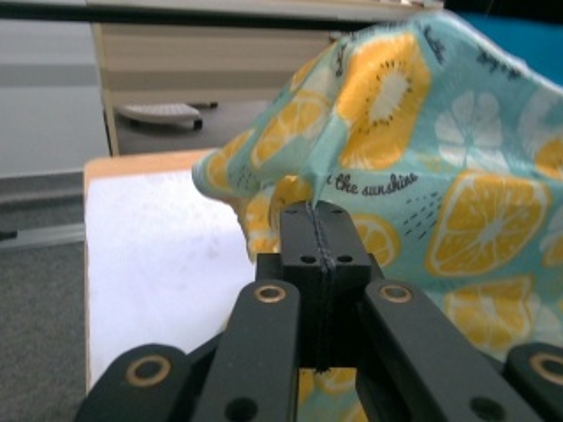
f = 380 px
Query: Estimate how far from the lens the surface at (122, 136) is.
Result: Approximately 190.2cm
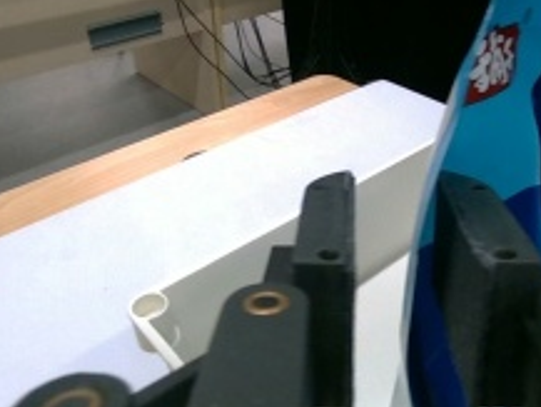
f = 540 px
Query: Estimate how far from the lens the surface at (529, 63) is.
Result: Approximately 13.0cm
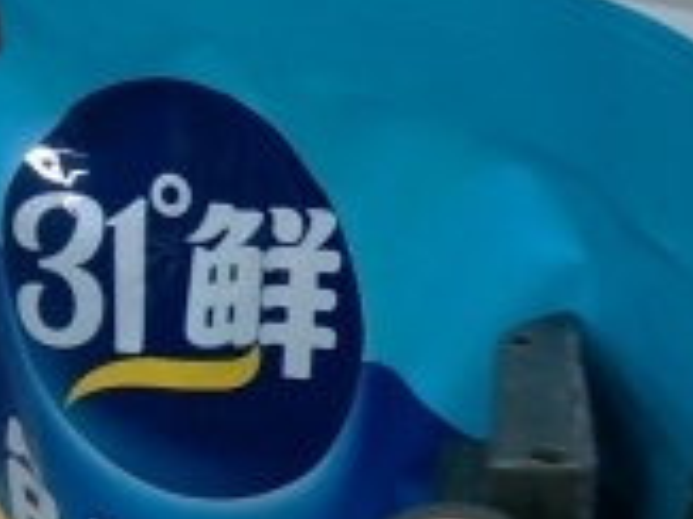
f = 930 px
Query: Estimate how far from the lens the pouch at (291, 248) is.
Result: Approximately 14.5cm
